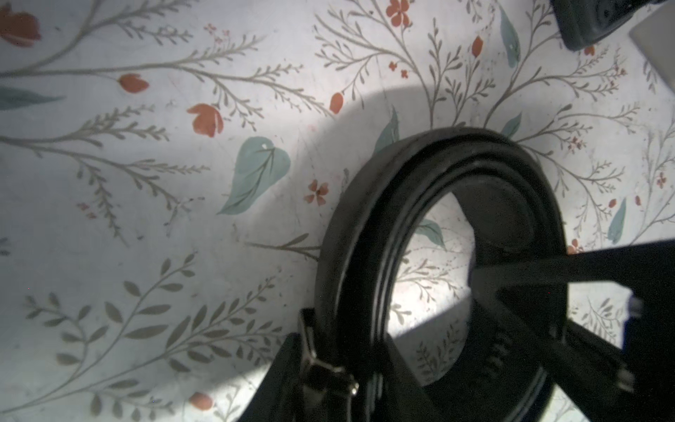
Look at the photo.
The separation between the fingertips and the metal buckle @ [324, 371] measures 1.8 centimeters.
